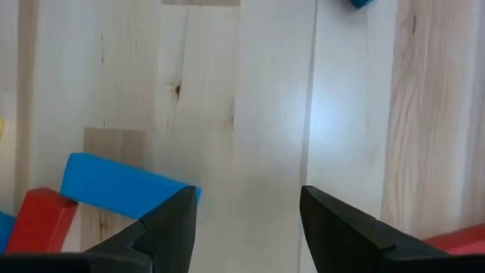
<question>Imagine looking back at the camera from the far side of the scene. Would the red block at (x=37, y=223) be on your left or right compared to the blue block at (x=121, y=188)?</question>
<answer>right</answer>
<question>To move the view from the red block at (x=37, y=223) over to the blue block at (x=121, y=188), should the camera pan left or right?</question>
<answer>right</answer>
